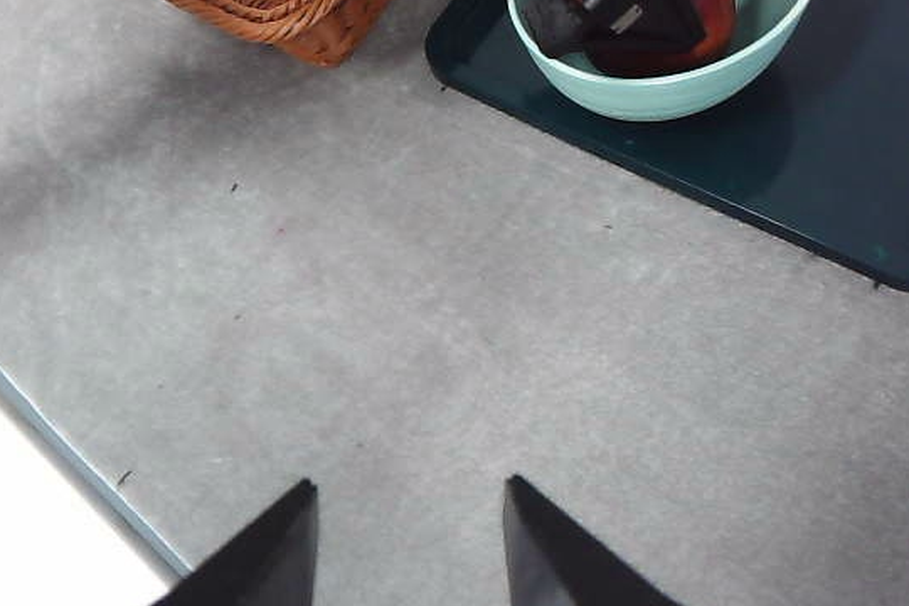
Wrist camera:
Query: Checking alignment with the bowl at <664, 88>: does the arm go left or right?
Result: right
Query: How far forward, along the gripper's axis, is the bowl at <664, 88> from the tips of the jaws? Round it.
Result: approx. 0.19 m
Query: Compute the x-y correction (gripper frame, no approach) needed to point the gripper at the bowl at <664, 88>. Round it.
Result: 0.10 m to the right; 0.05 m up
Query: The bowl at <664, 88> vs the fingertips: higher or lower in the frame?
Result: higher
